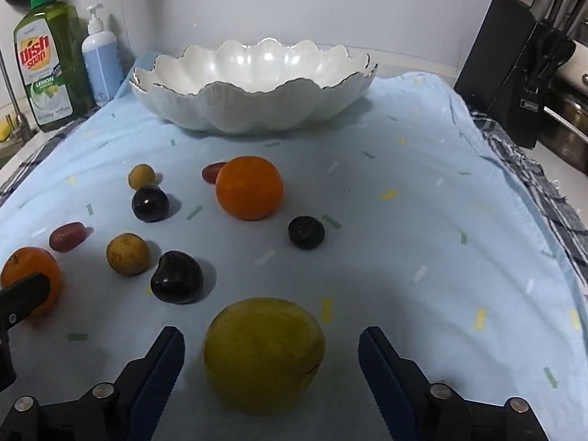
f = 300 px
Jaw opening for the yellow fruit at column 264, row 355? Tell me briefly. About 0.044 meters, judging by the image.
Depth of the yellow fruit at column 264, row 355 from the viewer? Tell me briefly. Maybe 0.096 meters.
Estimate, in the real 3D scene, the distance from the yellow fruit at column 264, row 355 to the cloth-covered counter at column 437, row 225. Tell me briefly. Somewhere around 0.162 meters.
